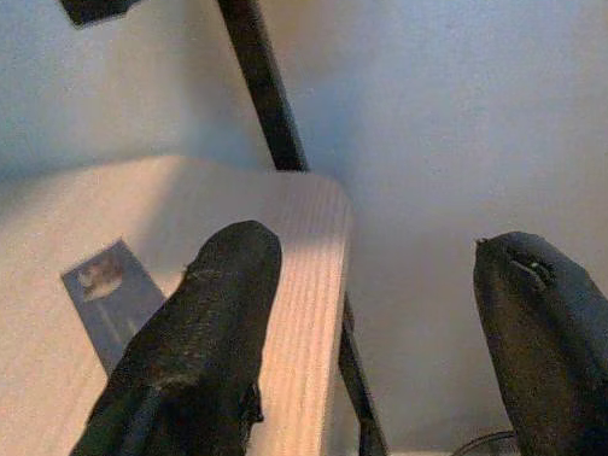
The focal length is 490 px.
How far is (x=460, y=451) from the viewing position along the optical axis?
0.714 meters

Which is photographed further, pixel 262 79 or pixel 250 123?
pixel 250 123

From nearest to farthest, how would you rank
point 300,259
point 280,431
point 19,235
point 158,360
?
point 158,360
point 280,431
point 300,259
point 19,235

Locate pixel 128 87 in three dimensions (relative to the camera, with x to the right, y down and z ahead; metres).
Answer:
(-0.134, -0.108, 0.384)

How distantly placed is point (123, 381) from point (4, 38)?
0.396 metres

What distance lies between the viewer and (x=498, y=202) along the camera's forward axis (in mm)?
429

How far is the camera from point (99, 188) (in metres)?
0.404

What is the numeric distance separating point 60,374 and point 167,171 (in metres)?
0.189

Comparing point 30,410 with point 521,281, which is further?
point 30,410

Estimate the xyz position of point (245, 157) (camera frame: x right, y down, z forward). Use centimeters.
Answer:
(-4.7, -5.8, 40.5)

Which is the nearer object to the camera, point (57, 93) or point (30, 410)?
point (30, 410)

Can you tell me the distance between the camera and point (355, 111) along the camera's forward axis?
385mm

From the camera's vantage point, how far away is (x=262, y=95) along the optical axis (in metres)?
0.327

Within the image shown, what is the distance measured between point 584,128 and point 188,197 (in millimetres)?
313

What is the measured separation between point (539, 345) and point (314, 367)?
175mm

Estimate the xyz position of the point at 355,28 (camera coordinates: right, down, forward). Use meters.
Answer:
(0.036, -0.141, 0.343)

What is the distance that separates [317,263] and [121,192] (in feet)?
0.621

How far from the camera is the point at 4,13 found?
1.171 ft

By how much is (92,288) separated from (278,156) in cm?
15.3

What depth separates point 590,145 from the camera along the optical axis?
38.3 centimetres

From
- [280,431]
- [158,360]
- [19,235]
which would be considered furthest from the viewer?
[19,235]

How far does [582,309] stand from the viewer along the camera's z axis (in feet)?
0.218

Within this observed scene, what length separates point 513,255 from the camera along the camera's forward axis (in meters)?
0.084
